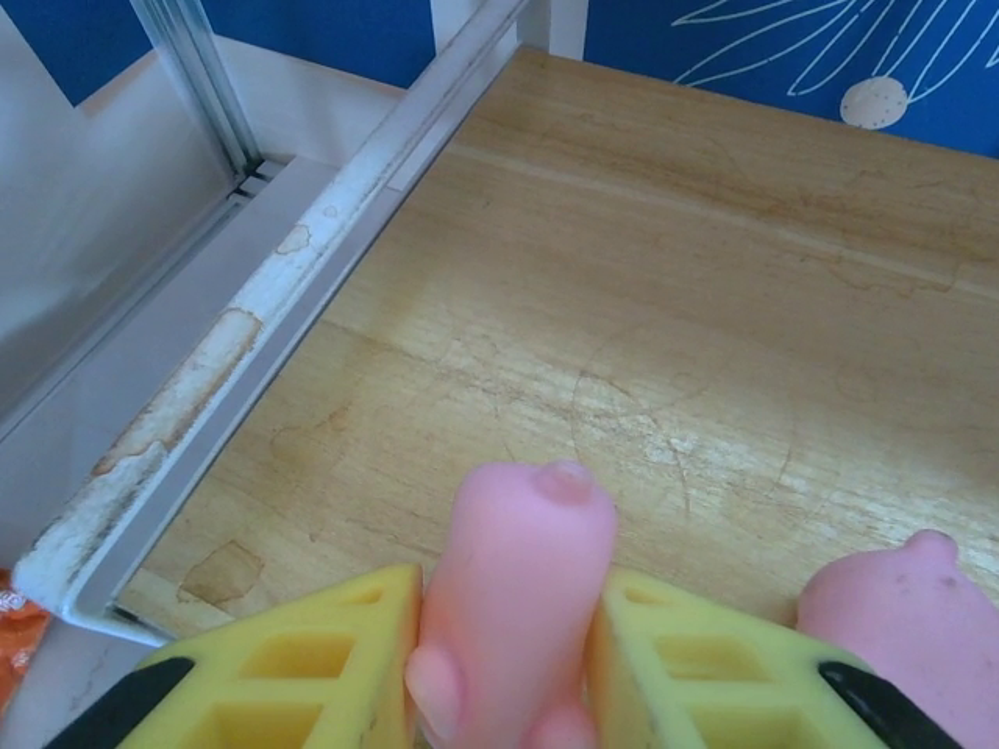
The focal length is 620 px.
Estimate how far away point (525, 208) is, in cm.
16.6
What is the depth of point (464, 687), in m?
0.078
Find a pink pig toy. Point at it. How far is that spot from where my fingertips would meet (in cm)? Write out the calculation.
Where the fingertips would meet: at (505, 593), depth: about 9.4 cm
Pink pig toy: at (494, 670), depth: about 7.7 cm
Ahead = object depth - fingertip depth = 7.7 - 9.4 = -1.7 cm
Right of the fingertips: about -0.2 cm
Down from the fingertips: about 0.4 cm
Total distance = sqrt(ahead^2 + right^2 + down^2) = sqrt((-1.7)^2 + (-0.2)^2 + 0.4^2) = 1.8 cm
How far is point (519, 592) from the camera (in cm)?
7.7
